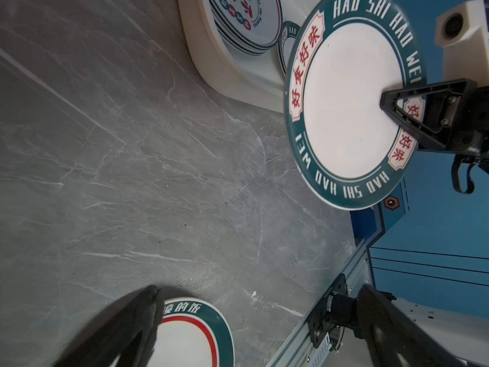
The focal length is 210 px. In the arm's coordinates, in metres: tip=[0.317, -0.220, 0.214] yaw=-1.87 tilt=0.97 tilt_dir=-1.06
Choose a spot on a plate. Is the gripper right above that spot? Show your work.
Plate: at (357, 51)
Going straight down, the gripper lands at: (130, 252)
Gap right in the picture ~ 0.110 m
Gap up in the picture ~ 0.174 m
Picture right, in the arm's axes = (cos(yaw), sin(yaw)) = (cos(-1.87), sin(-1.87)) = (-0.295, -0.956)
Picture up, in the arm's axes = (-sin(yaw), cos(yaw)) = (0.956, -0.295)
Move = gap right * picture right + gap up * picture up = 0.110 * (-0.295, -0.956) + 0.174 * (0.956, -0.295) = (0.134, -0.156) m
Target = tip + move = (0.317, -0.220) + (0.134, -0.156) = (0.451, -0.376) m
Length of the move = sqrt(0.134**2 + (-0.156)**2) = 0.206 m
Lined up (within 0.02 m)? 0.206 >= 0.02, so no
